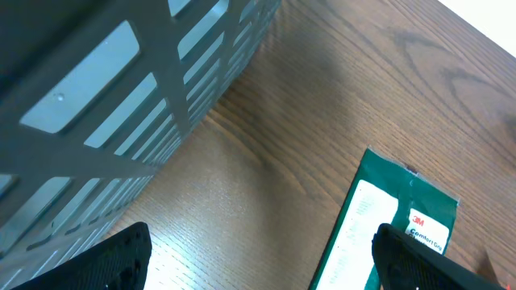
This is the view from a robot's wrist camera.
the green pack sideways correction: 15.3 cm right
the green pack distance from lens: 30.3 cm
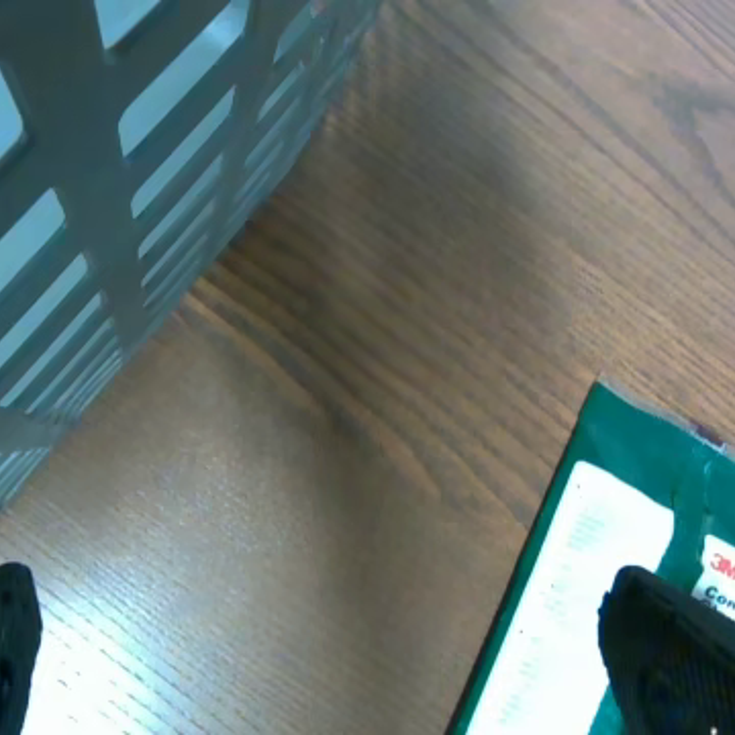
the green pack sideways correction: 15.9 cm right
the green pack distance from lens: 30.4 cm
